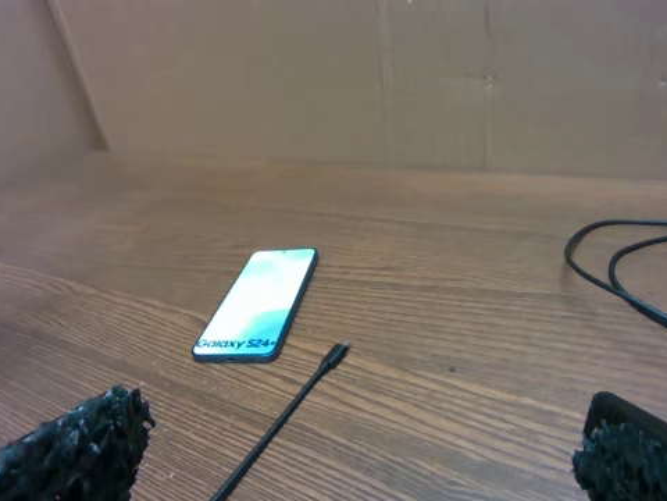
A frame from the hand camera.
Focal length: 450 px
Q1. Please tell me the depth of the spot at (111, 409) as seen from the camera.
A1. Approximately 8.6 centimetres.

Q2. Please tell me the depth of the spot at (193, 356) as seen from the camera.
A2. Approximately 38.7 centimetres.

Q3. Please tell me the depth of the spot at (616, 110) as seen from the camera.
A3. Approximately 49.3 centimetres.

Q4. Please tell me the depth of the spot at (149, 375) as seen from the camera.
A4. Approximately 38.0 centimetres.

